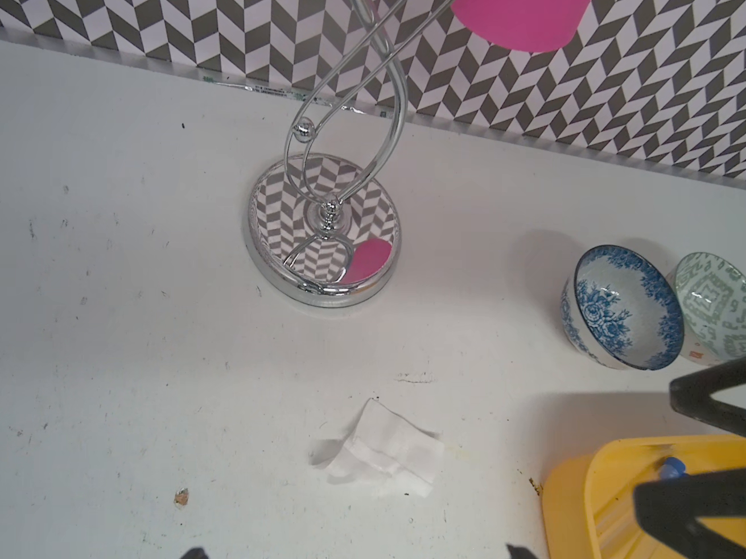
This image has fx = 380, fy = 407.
teleop check: sideways distance from claw to the crumpled white tissue at (388, 452)? (Unit: metres)
Answer: right: 0.048 m
The crumpled white tissue at (388, 452): how far in front of the fingers, along the direction the hand points? (Unit: metres)
Answer: around 0.181 m
